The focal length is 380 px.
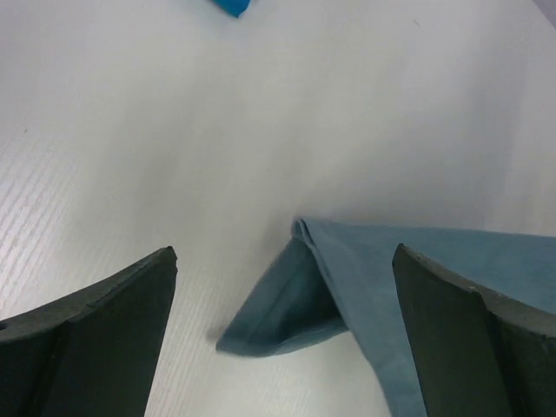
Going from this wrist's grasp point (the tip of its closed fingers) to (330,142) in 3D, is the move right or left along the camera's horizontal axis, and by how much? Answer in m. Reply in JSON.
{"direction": "right", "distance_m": 0.047}

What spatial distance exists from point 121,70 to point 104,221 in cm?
10.8

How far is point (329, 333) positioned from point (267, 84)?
0.757ft

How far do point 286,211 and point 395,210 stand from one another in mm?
132

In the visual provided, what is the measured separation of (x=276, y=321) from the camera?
0.322 meters

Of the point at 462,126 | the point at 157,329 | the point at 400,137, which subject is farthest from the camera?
the point at 462,126

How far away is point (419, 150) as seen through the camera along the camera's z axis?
16.13 inches

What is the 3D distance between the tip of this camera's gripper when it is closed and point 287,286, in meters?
0.182

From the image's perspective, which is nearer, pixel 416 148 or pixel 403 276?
pixel 403 276

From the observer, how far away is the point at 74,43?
10.18 inches

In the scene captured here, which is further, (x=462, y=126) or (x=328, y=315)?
(x=462, y=126)

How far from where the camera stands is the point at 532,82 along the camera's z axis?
51.8 cm

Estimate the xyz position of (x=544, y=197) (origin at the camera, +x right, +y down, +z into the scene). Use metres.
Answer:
(0.386, -0.016, 0.529)

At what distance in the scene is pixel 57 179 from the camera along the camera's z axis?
254 mm

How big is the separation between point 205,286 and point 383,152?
223 mm

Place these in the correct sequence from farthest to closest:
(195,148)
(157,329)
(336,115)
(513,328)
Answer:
1. (336,115)
2. (195,148)
3. (157,329)
4. (513,328)

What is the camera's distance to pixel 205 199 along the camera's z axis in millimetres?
299

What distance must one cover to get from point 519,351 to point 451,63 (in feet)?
1.474

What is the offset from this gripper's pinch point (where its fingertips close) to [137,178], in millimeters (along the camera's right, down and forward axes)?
(-105, -41, 128)

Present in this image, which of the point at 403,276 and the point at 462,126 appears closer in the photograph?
the point at 403,276

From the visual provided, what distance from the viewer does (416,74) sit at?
40.9 centimetres

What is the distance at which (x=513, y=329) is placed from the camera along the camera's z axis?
0.069 metres

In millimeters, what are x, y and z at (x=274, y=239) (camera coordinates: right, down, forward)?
(-2, 27, 327)

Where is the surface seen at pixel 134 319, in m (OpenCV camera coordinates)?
(-0.041, 0.032, 0.108)

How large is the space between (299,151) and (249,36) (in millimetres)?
106

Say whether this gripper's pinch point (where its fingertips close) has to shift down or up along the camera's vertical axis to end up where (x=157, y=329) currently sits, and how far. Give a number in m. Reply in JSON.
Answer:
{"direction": "down", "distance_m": 0.022}

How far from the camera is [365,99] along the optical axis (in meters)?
0.375
